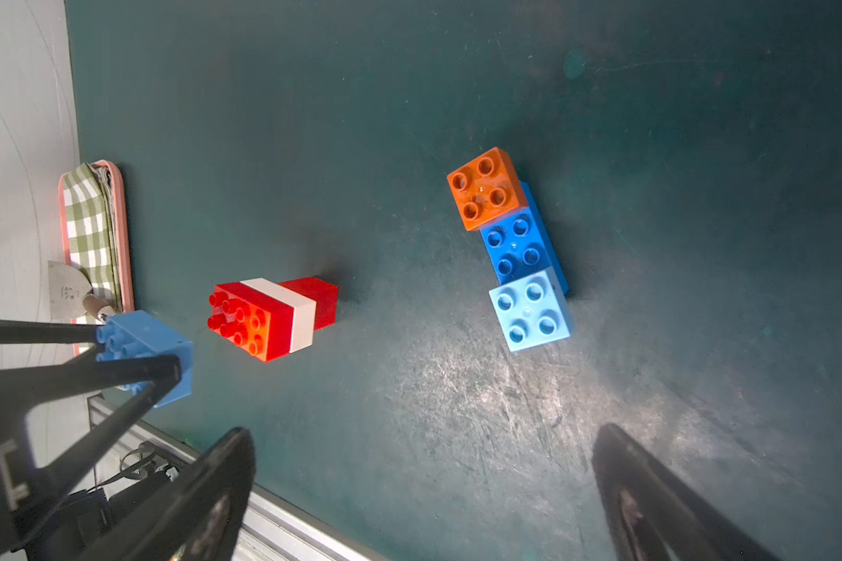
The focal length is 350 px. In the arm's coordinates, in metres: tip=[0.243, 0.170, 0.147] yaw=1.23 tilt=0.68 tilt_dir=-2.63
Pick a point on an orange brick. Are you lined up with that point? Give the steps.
Orange brick: at (485, 187)
Spot straight below the gripper: (513, 353)
Offset right in the image ≈ -0.016 m
Offset up in the image ≈ 0.080 m
Image right, in the arm's axes = (cos(yaw), sin(yaw)) = (cos(1.23), sin(1.23)) = (0.334, 0.942)
Image up, in the arm's axes = (-sin(yaw), cos(yaw)) = (-0.942, 0.334)
Move = offset right · image right + offset up · image up = -0.016 · (0.334, 0.942) + 0.080 · (-0.942, 0.334) = (-0.081, 0.012) m
New position = tip + move = (0.243, 0.170) + (-0.081, 0.012) = (0.162, 0.182) m
Length of the move = √((-0.081)² + 0.012²) = 0.082 m
Lined up (within 0.02 m)? 0.082 ≥ 0.02, so no
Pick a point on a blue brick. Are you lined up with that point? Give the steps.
Blue brick: at (530, 305)
Spot straight below the gripper: (513, 353)
Offset right in the image ≈ 0.008 m
Offset up in the image ≈ 0.023 m
Image right, in the arm's axes = (cos(yaw), sin(yaw)) = (cos(1.23), sin(1.23)) = (0.334, 0.942)
Image up, in the arm's axes = (-sin(yaw), cos(yaw)) = (-0.942, 0.334)
Move = offset right · image right + offset up · image up = 0.008 · (0.334, 0.942) + 0.023 · (-0.942, 0.334) = (-0.019, 0.015) m
New position = tip + move = (0.243, 0.170) + (-0.019, 0.015) = (0.224, 0.185) m
Length of the move = √((-0.019)² + 0.015²) = 0.024 m
Lined up (within 0.02 m)? 0.024 ≥ 0.02, so no
